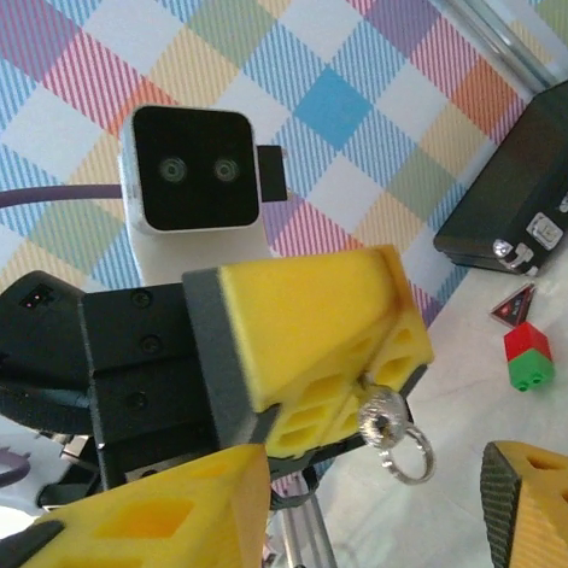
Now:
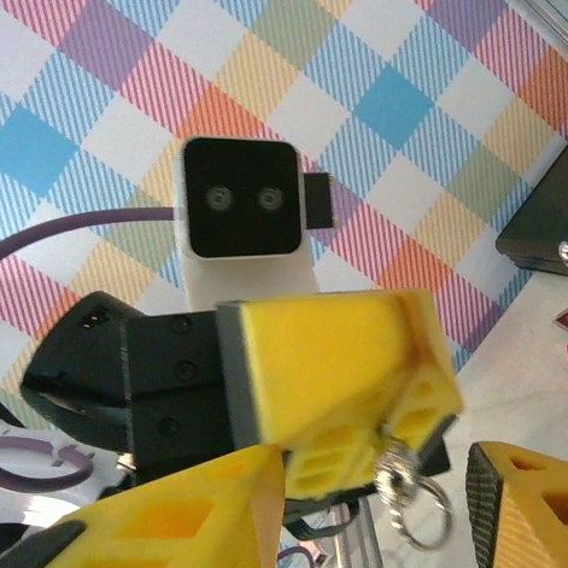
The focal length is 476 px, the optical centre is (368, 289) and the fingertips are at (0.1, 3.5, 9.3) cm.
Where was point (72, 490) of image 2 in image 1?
[6, 490]
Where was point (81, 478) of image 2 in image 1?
[17, 476]
